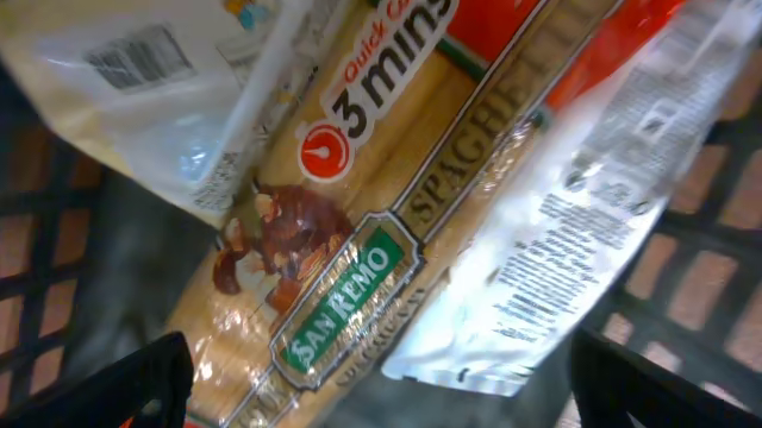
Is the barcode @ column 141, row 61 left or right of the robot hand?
Left!
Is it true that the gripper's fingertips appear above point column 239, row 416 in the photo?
Yes.
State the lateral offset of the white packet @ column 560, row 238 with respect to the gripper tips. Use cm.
Should be 6.6 cm right.
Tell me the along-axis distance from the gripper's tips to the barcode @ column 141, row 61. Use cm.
5.7 cm from the fingertips.
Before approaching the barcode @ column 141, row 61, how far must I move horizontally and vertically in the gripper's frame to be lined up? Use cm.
It's 7.4 cm left and 6.3 cm up in the gripper's frame.
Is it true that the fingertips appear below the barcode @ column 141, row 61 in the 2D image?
Yes.
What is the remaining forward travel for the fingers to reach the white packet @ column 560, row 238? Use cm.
Approx. 5.3 cm.
